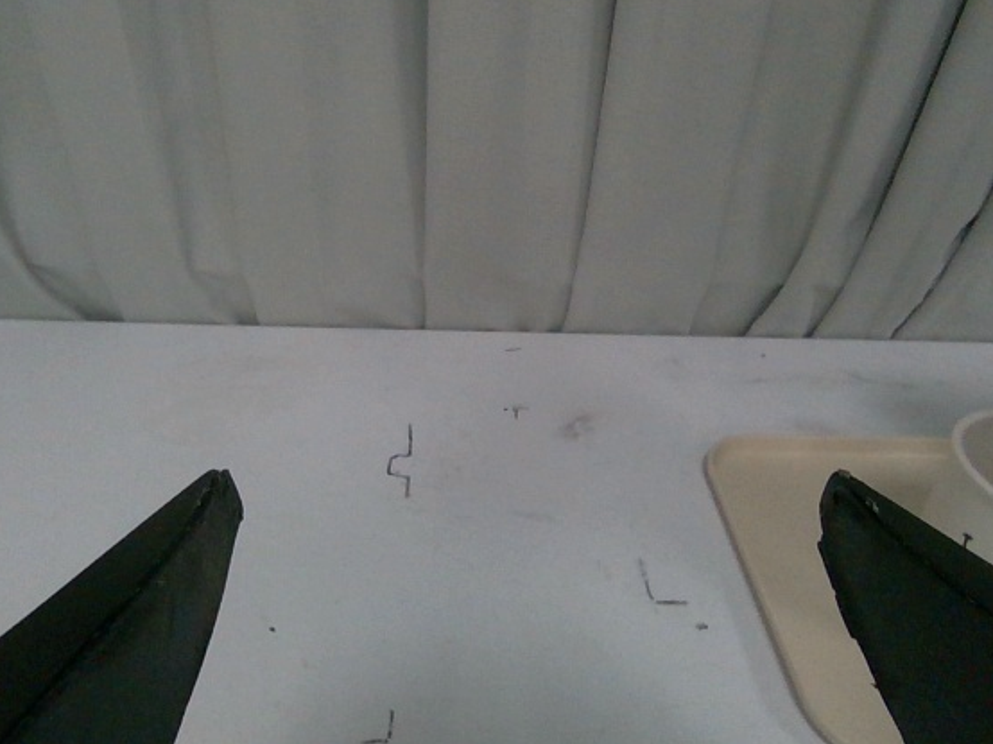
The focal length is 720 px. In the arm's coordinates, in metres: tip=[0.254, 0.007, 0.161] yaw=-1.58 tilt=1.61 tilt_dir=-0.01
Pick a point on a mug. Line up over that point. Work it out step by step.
Mug: at (974, 504)
Where the gripper would land: below the picture
Gap right in the picture ~ 0.244 m
Gap up in the picture ~ 0.176 m
Picture right, in the arm's axes = (cos(yaw), sin(yaw)) = (cos(-1.58), sin(-1.58)) = (-0.009, -1.000)
Picture up, in the arm's axes = (-sin(yaw), cos(yaw)) = (1.000, -0.009)
Move = gap right * picture right + gap up * picture up = 0.244 * (-0.009, -1.000) + 0.176 * (1.000, -0.009) = (0.174, -0.246) m
Target = tip + move = (0.254, 0.007) + (0.174, -0.246) = (0.428, -0.239) m
Distance to move = sqrt(0.174**2 + (-0.246)**2) = 0.301 m
Lined up already (within 0.02 m)? 0.301 >= 0.02, so no
